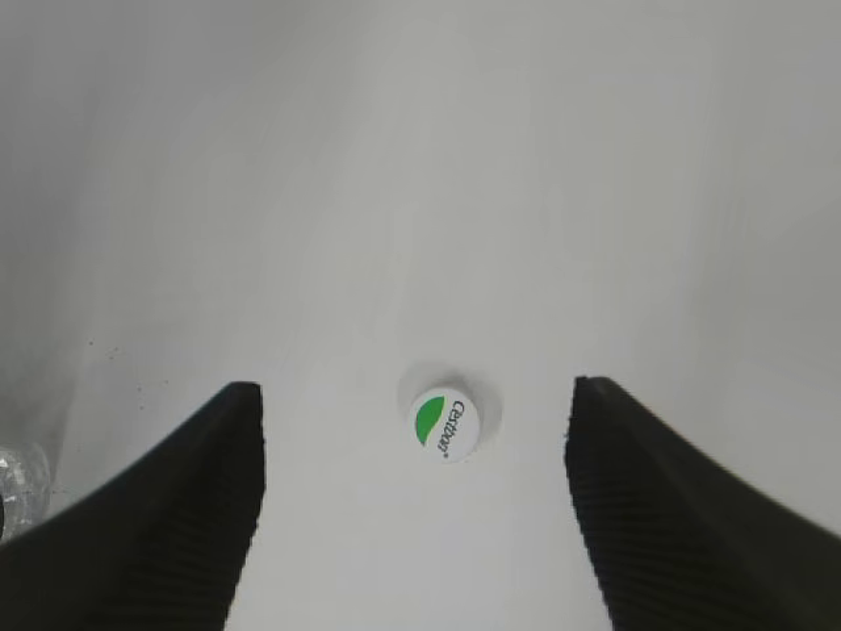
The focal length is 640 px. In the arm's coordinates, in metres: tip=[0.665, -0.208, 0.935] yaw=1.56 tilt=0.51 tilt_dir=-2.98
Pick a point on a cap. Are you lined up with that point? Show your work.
Cap: at (443, 425)
Going straight down, the gripper lands at: (444, 382)
Offset right in the image ~ -0.001 m
Offset up in the image ~ -0.017 m
Image right, in the arm's axes = (cos(yaw), sin(yaw)) = (cos(1.56), sin(1.56)) = (0.011, 1.000)
Image up, in the arm's axes = (-sin(yaw), cos(yaw)) = (-1.000, 0.011)
Move = offset right * image right + offset up * image up = -0.001 * (0.011, 1.000) + (-0.017) * (-1.000, 0.011) = (0.017, -0.001) m
Target = tip + move = (0.665, -0.208) + (0.017, -0.001) = (0.682, -0.209) m
Length of the move = sqrt(0.017**2 + (-0.001)**2) = 0.017 m
Lined up (within 0.02 m)? 0.017 < 0.02, so yes
